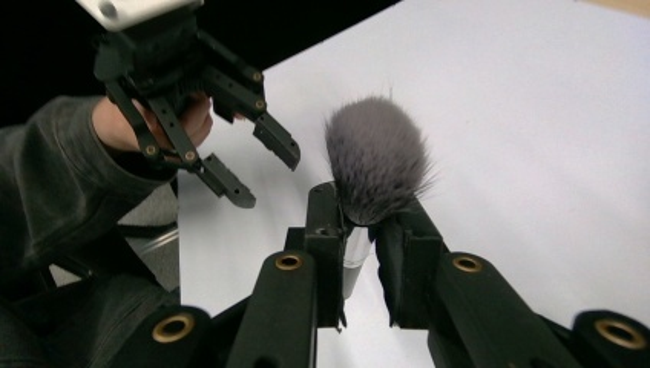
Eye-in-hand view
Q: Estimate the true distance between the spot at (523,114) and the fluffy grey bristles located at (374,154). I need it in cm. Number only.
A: 27.5
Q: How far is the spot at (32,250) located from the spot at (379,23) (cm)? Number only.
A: 50.0
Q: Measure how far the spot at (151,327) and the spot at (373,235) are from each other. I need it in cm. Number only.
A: 5.9
